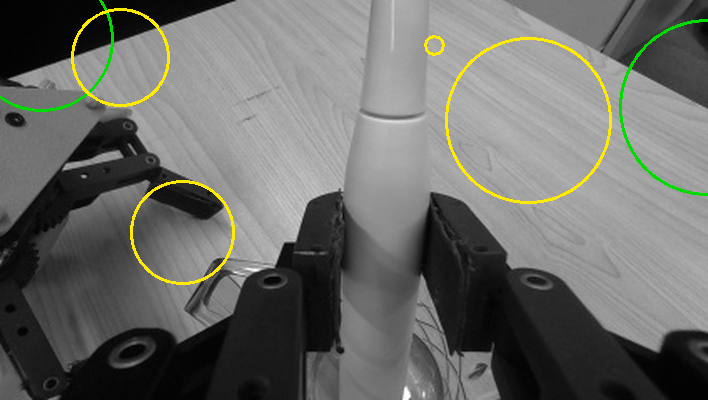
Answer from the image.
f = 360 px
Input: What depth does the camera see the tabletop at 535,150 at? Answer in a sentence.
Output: It's roughly 26.6 centimetres from the lens.
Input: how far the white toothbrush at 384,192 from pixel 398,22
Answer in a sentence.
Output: It's about 3.7 centimetres.
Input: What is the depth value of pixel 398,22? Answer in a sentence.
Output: The depth is 7.5 centimetres.
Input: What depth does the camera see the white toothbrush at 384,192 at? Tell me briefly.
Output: Estimated at 8.6 centimetres.
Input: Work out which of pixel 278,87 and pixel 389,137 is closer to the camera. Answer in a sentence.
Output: It's pixel 389,137.
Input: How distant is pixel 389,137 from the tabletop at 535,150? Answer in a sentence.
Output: That's roughly 22.3 centimetres.
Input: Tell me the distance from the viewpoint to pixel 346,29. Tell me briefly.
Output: 35.0 centimetres or so.
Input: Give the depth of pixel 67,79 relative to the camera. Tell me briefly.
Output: Approximately 31.3 centimetres.
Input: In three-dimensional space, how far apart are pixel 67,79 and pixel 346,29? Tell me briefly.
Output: Around 25.2 centimetres, point to point.
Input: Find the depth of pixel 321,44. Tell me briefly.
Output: 33.7 centimetres, roughly.
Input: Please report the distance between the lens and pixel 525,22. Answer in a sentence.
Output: I'd say 35.7 centimetres.
